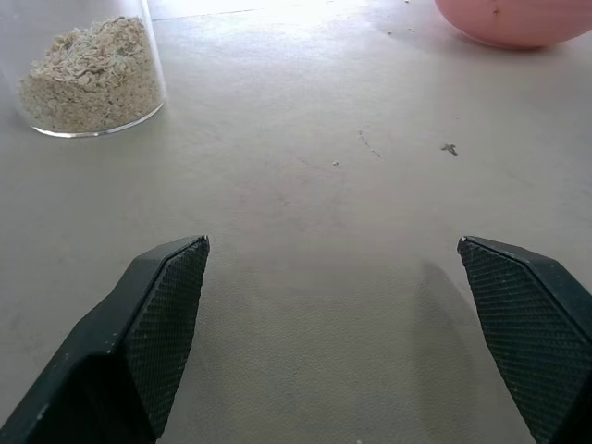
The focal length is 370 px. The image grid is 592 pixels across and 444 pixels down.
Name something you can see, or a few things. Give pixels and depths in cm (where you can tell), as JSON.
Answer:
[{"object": "bowl", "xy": [519, 21], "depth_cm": 21.5}, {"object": "glass mug", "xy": [88, 65]}]

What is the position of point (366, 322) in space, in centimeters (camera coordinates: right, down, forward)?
(1.9, 2.7, 10.1)

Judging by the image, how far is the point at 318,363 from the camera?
3.67 inches

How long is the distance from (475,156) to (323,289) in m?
0.096

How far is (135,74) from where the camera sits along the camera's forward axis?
156 millimetres

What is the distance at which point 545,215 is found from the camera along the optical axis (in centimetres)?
13.1

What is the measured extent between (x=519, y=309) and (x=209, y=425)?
0.233 feet

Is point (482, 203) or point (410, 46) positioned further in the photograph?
point (410, 46)

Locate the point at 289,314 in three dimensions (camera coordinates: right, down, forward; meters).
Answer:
(-0.002, 0.026, 0.102)

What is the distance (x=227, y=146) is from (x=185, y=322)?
95mm

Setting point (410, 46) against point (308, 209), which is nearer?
point (308, 209)

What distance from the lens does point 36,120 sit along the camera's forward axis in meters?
0.159

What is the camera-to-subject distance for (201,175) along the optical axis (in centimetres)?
14.4

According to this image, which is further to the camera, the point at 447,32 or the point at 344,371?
the point at 447,32

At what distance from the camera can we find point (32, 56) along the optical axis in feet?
0.458

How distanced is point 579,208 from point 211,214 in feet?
0.438

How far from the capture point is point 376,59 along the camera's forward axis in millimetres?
227

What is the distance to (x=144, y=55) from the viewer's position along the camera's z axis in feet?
0.514
